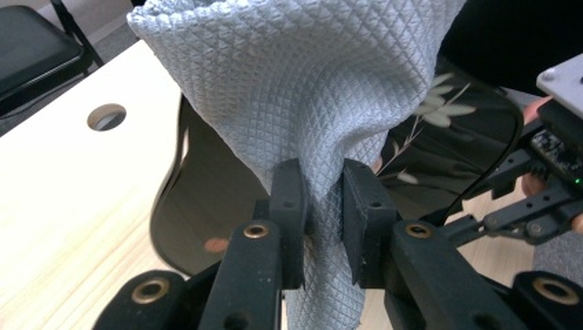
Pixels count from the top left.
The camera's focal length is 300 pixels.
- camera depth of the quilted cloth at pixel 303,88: 0.090 meters
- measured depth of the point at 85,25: 1.464 meters
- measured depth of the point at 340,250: 0.096 meters
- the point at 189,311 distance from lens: 0.060 meters
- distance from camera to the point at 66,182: 0.340 meters
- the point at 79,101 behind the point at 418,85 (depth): 0.319 meters
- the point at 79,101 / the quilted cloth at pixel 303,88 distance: 0.438 meters
